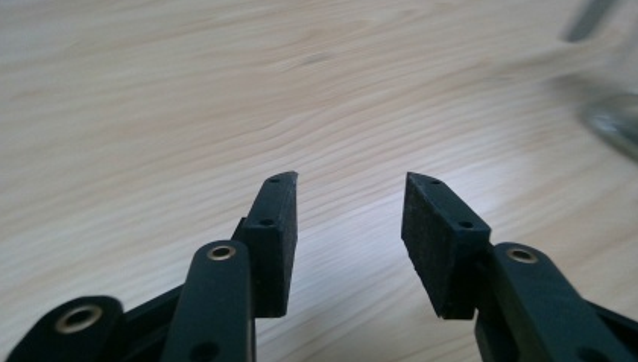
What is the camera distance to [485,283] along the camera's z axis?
7.0 cm

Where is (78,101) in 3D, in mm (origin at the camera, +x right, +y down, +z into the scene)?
(-158, -52, 215)

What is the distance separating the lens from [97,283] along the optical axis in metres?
0.135

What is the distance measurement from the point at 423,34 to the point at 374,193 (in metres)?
0.172

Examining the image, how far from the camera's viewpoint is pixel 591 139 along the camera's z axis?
0.188 meters

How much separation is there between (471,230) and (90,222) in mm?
165

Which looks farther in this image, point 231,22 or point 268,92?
point 231,22

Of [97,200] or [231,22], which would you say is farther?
[231,22]

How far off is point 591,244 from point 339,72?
174 millimetres

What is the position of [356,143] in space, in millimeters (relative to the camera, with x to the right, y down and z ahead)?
(21, -21, 186)

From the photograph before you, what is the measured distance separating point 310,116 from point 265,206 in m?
0.128

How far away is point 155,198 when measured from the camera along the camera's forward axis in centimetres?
16.3

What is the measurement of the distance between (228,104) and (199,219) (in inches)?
3.42

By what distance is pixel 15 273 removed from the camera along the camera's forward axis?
0.139 meters

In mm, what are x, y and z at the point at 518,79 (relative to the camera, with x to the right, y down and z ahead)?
(138, -70, 225)

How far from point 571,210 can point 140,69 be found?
281mm

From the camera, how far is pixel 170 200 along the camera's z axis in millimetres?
163

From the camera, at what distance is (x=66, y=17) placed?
29.1 centimetres

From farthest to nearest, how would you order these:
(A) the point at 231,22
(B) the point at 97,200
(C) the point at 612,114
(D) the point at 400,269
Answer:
1. (A) the point at 231,22
2. (C) the point at 612,114
3. (B) the point at 97,200
4. (D) the point at 400,269

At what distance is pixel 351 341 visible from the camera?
0.395 ft

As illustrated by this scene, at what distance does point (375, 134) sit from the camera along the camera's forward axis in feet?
0.627

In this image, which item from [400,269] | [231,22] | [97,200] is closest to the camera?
[400,269]

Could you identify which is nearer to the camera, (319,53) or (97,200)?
(97,200)
